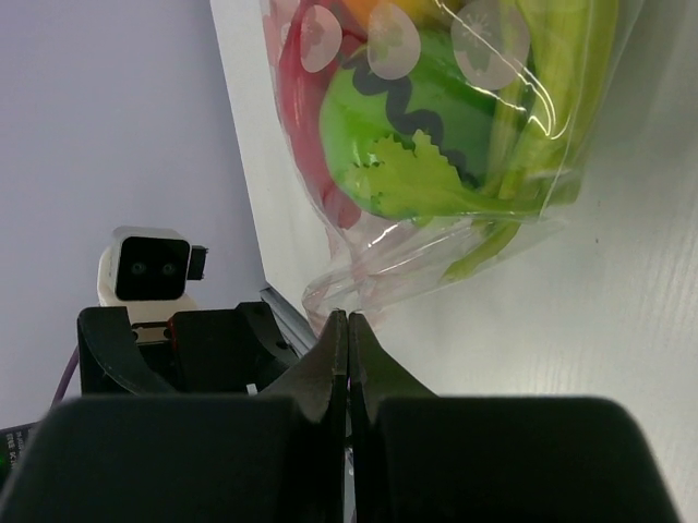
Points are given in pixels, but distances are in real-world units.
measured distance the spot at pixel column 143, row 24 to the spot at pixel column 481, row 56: 568 millimetres.
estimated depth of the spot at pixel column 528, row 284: 224 millimetres.
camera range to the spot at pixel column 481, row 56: 141 millimetres.
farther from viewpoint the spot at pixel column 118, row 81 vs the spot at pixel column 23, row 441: The spot at pixel column 118, row 81.
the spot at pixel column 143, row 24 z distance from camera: 547 millimetres.
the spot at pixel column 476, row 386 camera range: 290 millimetres.
